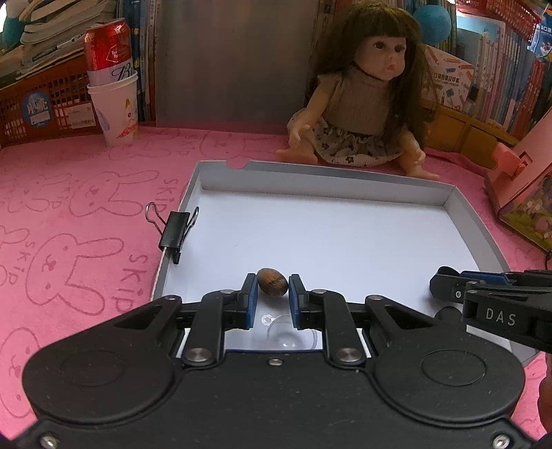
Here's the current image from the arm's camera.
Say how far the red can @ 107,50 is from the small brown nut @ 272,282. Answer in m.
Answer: Approx. 0.321 metres.
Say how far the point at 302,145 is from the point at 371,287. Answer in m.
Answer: Approx. 0.179 metres.
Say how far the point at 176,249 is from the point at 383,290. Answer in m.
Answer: Approx. 0.158 metres.
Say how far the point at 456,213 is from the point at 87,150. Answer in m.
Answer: Approx. 0.508 metres.
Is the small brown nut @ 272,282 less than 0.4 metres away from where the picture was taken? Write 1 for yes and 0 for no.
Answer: 1
